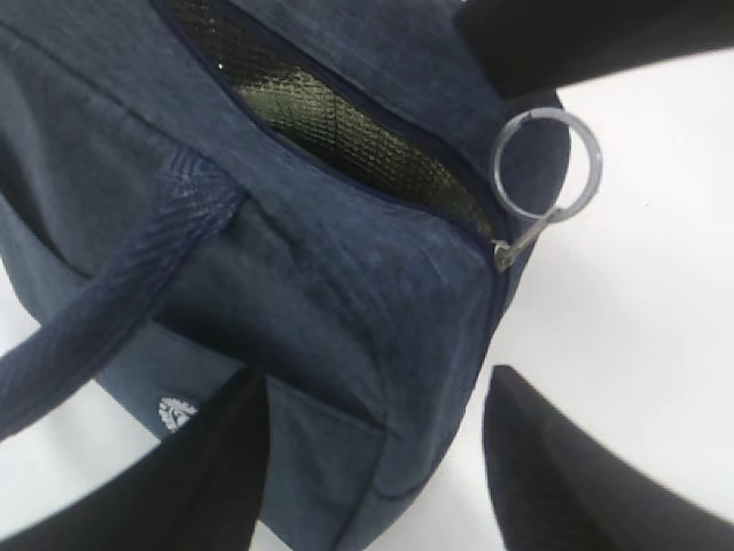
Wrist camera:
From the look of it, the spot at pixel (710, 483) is 11 in from the camera.
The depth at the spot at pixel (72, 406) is 11 in.
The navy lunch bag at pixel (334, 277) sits 4 in from the camera.
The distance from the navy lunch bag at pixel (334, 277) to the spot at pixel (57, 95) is 3 in.
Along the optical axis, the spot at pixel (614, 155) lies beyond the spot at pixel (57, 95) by 11 in.
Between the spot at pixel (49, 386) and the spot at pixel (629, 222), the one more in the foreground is the spot at pixel (49, 386).
